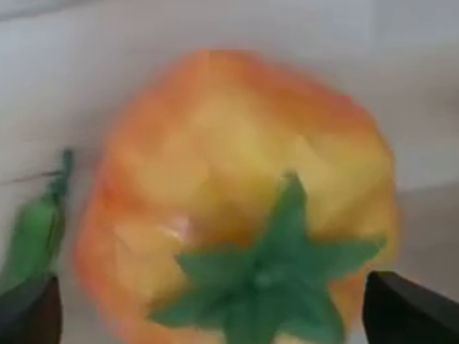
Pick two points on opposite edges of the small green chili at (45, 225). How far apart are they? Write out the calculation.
Physical size ≈ 1.4 cm
Edges: (17, 217), (63, 230)
Apparent size = √((63 - 17)² + (230 - 217)²) = 48 px
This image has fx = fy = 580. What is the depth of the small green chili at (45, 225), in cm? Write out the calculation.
Distance = focal length · physical size / apparent size = 580 · 1.4 / 48 = 16.9 cm
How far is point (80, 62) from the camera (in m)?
0.166
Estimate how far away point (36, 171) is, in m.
0.174
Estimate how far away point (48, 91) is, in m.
0.168
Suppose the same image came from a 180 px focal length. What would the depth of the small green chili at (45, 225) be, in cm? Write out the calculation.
Distance = focal length · physical size / apparent size = 180 · 1.4 / 48 = 5.2 cm
